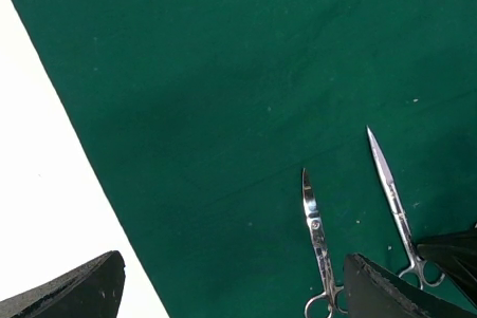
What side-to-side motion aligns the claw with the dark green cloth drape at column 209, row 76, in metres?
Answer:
left: 0.024 metres
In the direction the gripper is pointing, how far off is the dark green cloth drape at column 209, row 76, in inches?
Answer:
roughly 6.8 inches
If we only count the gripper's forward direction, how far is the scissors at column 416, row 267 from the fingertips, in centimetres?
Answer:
roughly 11.0 centimetres
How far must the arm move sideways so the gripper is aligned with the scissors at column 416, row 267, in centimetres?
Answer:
right: 14.7 centimetres
